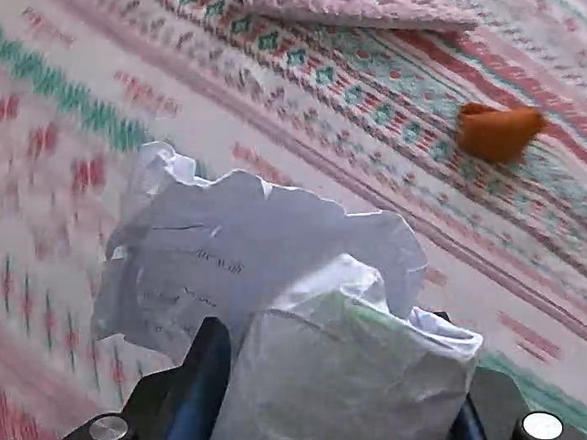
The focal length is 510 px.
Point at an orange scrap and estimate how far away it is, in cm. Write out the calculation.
Position in the image: (499, 131)
Edges: (499, 165), (503, 107)
Size in pixels = √((503 - 499)² + (165 - 107)²) = 58 px
Physical size ≈ 3.1 cm
Distance from the camera = focal length × physical size / size in pixels = 510 × 3.1 / 58 = 27.3 cm
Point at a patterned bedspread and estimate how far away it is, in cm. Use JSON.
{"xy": [4, 87], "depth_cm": 20.2}
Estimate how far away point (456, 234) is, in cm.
23.5
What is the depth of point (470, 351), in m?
0.084
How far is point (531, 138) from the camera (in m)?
0.264
